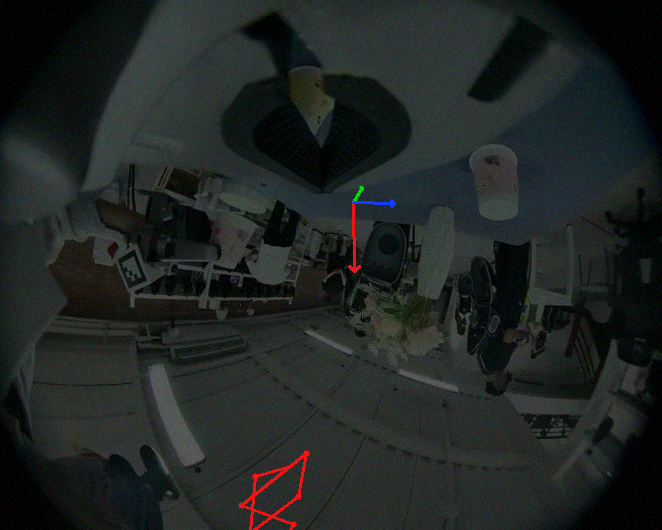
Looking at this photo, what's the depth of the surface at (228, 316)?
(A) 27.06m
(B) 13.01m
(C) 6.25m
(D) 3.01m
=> (D) 3.01m
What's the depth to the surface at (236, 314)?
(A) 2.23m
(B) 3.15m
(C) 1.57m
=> (B) 3.15m
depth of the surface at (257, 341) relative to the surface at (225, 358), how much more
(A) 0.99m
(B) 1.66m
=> (A) 0.99m
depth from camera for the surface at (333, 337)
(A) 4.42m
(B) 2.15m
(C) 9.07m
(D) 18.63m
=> (A) 4.42m
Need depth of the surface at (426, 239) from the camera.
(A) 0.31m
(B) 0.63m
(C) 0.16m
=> (A) 0.31m
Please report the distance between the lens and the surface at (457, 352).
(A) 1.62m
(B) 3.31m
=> (B) 3.31m
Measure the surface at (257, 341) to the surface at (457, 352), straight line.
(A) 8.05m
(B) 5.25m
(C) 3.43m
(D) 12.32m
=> (B) 5.25m
